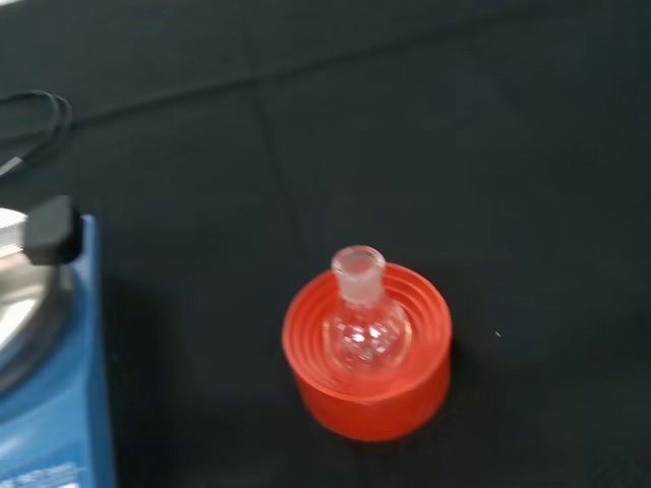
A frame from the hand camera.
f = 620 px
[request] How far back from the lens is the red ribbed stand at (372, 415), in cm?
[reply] 33.6 cm or so.
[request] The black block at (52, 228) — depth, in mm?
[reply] I'd say 345 mm.
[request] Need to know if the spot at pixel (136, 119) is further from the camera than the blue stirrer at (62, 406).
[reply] yes
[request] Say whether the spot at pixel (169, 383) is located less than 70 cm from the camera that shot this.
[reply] yes
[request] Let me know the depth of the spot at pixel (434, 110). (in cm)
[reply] 55.6 cm, roughly.
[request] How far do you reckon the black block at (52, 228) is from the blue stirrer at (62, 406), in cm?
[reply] roughly 9.7 cm
